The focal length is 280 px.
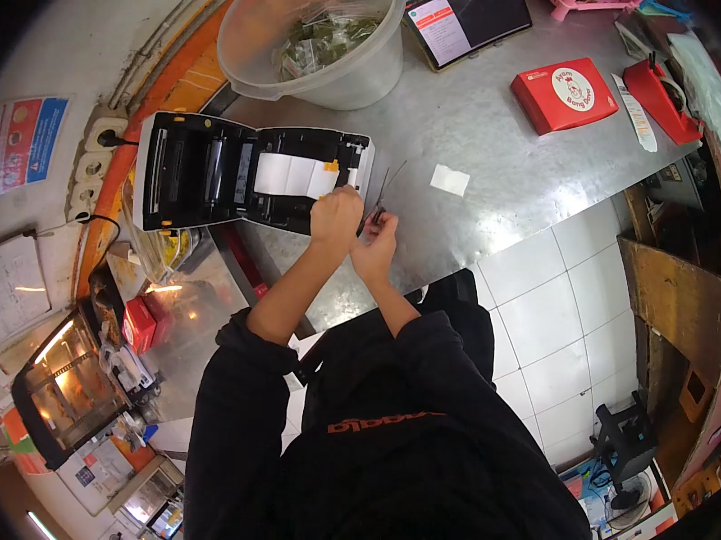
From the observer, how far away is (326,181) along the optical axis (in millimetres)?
413

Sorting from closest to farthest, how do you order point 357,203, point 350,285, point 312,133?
point 357,203
point 312,133
point 350,285

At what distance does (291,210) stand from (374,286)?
0.235m

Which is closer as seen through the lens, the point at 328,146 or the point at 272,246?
the point at 328,146

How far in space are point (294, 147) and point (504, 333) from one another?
1228mm

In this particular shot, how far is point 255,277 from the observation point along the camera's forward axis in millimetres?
564

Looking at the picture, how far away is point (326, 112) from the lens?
47.0cm

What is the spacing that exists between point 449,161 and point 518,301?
3.151 feet

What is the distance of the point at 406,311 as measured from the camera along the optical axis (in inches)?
15.00

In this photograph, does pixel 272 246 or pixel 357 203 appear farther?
pixel 272 246

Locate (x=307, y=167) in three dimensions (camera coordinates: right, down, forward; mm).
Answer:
(-84, -162, 411)

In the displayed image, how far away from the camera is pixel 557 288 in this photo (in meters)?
1.049

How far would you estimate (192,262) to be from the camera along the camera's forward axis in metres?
0.544

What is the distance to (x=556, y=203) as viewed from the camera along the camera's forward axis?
1.269 feet

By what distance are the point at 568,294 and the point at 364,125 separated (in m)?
1.205

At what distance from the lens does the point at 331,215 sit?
347 millimetres

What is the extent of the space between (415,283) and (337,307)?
0.543 feet

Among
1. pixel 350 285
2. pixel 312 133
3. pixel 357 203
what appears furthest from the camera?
pixel 350 285

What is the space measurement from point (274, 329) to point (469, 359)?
0.773 feet

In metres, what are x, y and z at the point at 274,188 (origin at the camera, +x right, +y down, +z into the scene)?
(-0.132, -0.126, 0.399)

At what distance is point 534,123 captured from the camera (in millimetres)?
360

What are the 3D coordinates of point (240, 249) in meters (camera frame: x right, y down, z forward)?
(-0.262, -0.046, 0.564)
